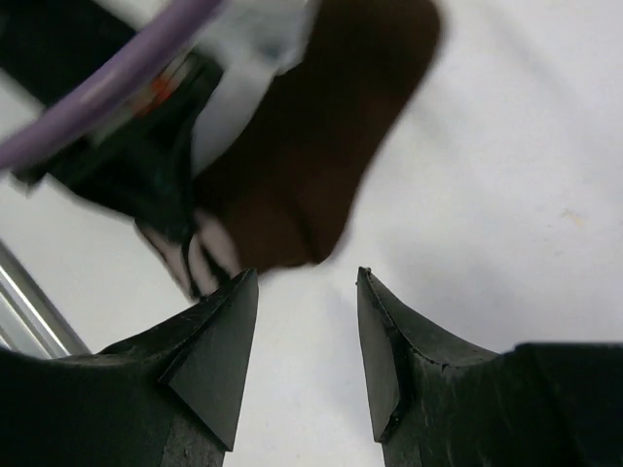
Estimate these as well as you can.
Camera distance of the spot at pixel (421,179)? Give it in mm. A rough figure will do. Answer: 234 millimeters
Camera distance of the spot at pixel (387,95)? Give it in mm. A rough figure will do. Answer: 232 millimeters
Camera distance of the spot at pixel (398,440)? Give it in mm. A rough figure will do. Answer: 72 millimeters
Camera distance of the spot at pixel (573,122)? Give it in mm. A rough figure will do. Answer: 210 millimeters
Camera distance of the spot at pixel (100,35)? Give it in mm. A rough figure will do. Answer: 174 millimeters
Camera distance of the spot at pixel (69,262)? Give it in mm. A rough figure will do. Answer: 308 millimeters
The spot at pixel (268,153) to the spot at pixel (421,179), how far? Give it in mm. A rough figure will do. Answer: 101 millimeters
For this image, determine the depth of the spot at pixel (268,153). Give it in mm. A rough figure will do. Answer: 255 millimeters
